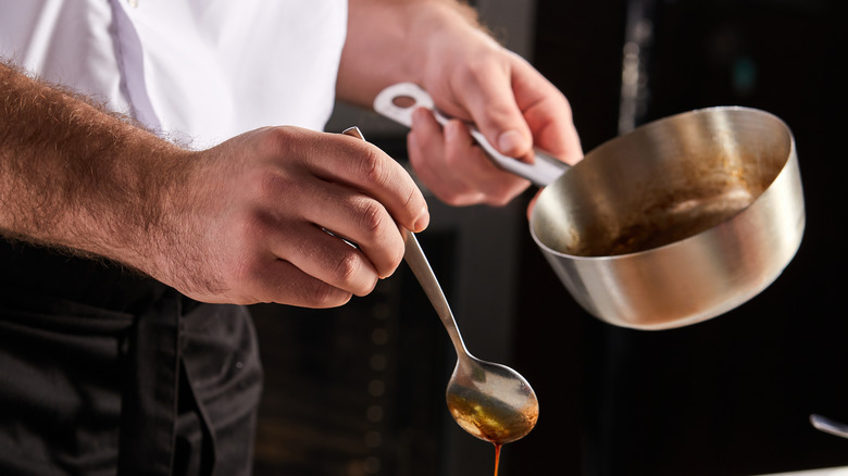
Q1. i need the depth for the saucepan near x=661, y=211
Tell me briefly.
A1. The camera sees the saucepan near x=661, y=211 at a depth of 27.1 inches.

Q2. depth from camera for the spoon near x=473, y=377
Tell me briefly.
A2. The depth of the spoon near x=473, y=377 is 23.1 inches.

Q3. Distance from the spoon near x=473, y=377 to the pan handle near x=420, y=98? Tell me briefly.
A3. The 3D distance between the pan handle near x=420, y=98 and the spoon near x=473, y=377 comes to 8.6 inches.

